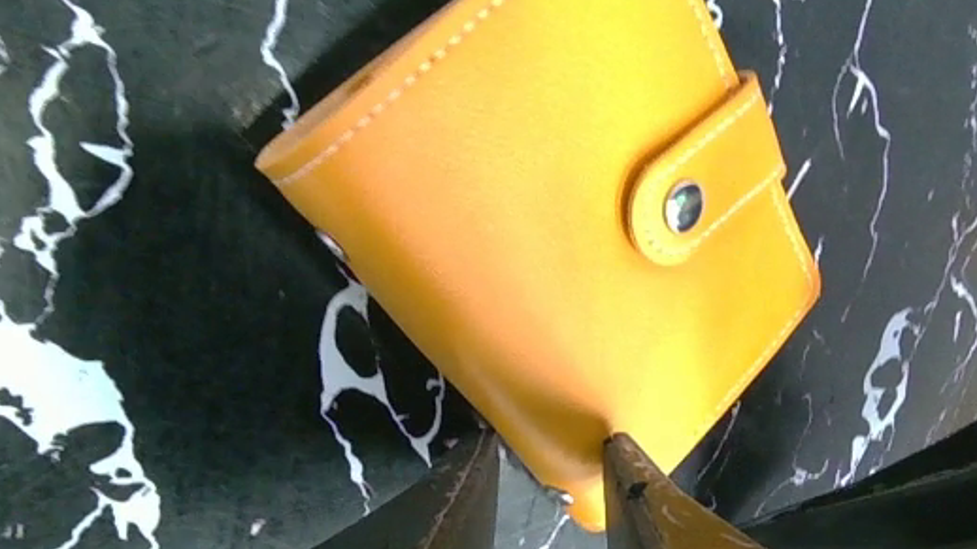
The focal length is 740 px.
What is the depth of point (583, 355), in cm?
13.8
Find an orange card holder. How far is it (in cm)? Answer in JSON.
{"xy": [544, 180], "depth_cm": 12.1}
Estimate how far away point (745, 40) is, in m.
0.15
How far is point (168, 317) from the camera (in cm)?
11.2
